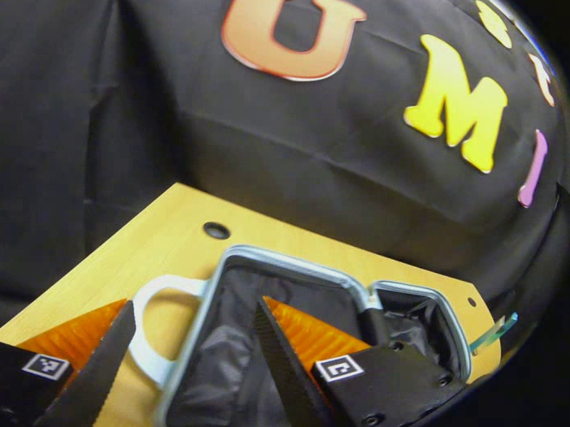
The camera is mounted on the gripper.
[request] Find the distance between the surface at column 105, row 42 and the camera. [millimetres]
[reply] Approximately 341 mm.
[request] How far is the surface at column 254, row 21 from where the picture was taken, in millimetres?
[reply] 420 mm, roughly.
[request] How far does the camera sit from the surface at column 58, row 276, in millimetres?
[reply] Maybe 496 mm.
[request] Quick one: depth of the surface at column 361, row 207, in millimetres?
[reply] It's roughly 593 mm from the lens.
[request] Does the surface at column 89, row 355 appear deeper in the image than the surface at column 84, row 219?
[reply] No
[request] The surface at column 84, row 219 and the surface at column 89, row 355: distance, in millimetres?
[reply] About 626 mm.
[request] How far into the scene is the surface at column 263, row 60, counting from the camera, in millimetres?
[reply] Somewhere near 458 mm.
